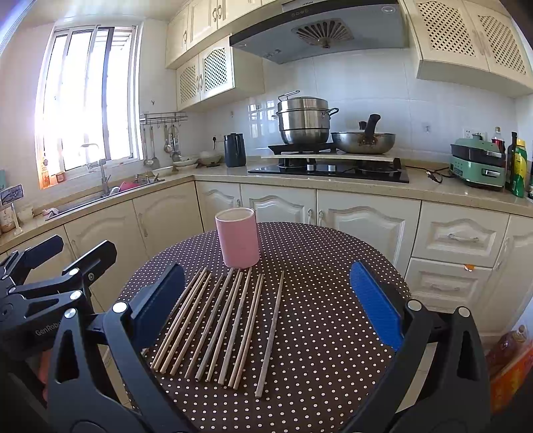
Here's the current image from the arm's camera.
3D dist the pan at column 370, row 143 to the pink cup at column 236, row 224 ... 671 millimetres
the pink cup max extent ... 134 millimetres
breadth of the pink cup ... 80 millimetres
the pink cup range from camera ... 388 millimetres
